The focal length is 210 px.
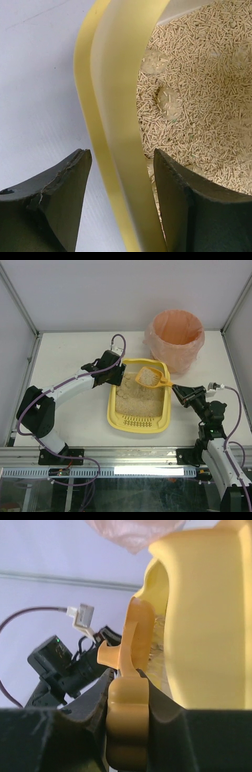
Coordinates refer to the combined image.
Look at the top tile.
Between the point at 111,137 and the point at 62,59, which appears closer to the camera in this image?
the point at 111,137

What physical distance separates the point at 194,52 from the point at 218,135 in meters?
0.089

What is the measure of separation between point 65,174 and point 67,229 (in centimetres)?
2.6

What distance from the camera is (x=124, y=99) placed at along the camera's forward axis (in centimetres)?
11.8

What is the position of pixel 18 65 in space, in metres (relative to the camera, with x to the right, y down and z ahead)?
(-0.115, -0.065, 0.216)

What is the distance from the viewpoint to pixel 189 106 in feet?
0.697

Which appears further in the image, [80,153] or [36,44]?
[36,44]

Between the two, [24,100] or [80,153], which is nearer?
[80,153]

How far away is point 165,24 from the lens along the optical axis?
0.206 metres

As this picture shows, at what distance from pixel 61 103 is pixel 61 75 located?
3.0cm

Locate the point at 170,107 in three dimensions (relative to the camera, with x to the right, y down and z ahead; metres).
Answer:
(0.044, -0.018, 0.204)

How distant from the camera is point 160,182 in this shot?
12.0 centimetres

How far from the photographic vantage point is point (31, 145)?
23.1cm

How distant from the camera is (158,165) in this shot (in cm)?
12.6

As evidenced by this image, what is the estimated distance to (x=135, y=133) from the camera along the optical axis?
0.121 meters

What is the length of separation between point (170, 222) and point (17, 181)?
0.207 metres

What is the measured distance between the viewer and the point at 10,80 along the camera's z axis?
8.58 inches
